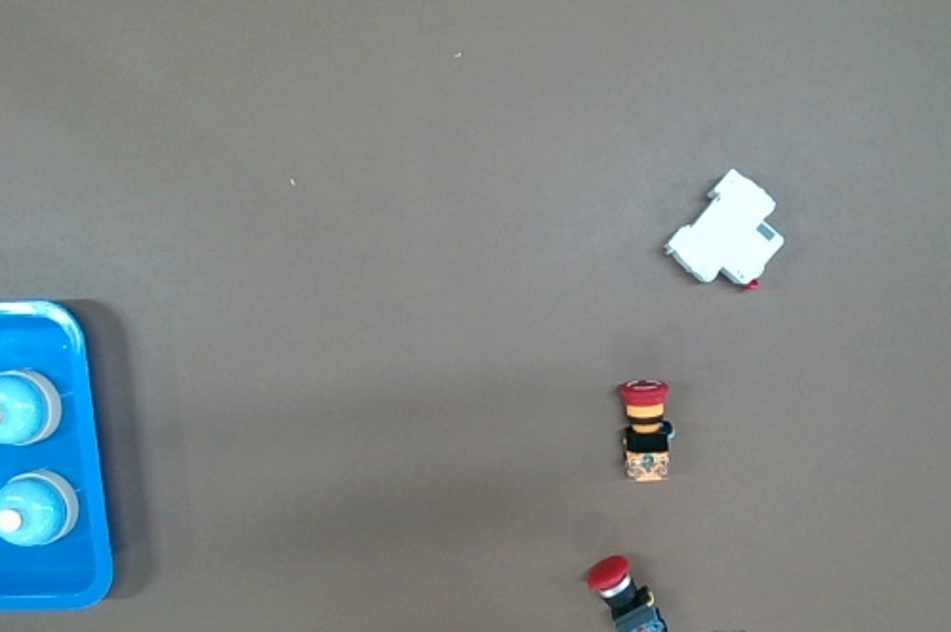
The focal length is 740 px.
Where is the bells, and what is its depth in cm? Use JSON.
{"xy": [14, 408], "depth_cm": 59.4}
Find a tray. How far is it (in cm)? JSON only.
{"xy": [6, 587], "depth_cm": 64.4}
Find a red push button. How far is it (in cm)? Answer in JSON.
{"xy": [627, 606], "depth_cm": 60.7}
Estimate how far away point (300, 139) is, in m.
0.591
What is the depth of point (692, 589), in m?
0.621
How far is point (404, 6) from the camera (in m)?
0.573
